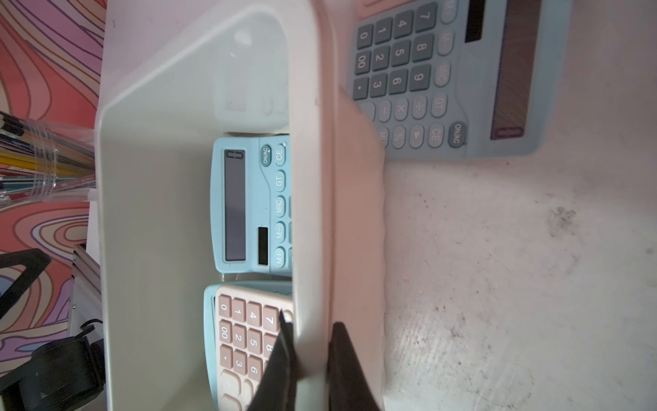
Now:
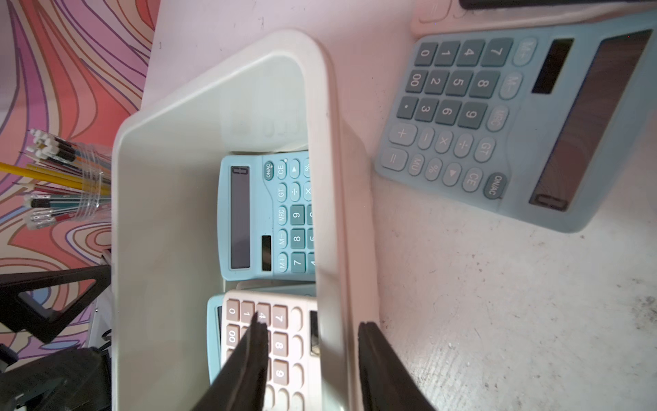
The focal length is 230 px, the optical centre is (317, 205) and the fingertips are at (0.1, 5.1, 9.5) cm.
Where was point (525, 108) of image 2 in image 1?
[463, 57]
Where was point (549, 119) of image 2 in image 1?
[486, 61]
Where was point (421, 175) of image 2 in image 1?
[389, 146]
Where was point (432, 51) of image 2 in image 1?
[370, 32]
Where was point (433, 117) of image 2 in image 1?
[386, 90]
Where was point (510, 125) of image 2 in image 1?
[455, 76]
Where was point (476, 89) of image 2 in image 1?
[417, 54]
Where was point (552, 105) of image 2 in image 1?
[485, 48]
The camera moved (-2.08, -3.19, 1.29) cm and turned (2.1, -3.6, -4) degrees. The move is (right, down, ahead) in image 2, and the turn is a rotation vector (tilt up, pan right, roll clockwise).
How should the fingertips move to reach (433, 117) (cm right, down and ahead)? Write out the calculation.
Same point in image 1: (386, 90)
Lens distortion: small, but non-square pixels can throw off triangulation
Estimated depth ≈ 19.6 cm
Right of the camera ≈ 10.0 cm
Down from the camera ≈ -7.0 cm
From the fingertips = (right, down, depth) - fingertips = (10.0, -7.0, 19.6) - (0.1, 5.1, 9.5) = (9.9, -12.1, 10.1) cm
Between the fingers? no
